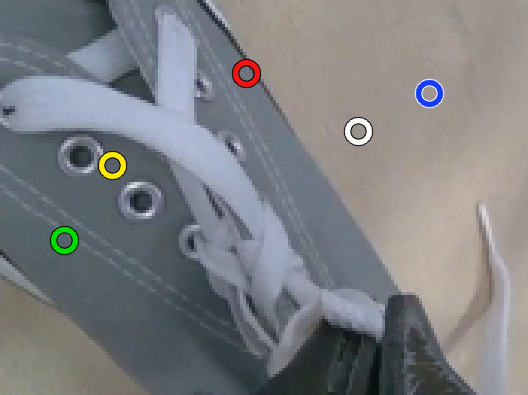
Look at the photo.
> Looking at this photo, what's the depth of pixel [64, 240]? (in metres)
0.19
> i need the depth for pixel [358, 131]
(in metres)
0.27
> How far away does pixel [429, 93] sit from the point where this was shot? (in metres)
0.29
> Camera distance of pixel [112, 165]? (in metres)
0.19
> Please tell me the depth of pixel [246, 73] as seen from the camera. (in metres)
0.22
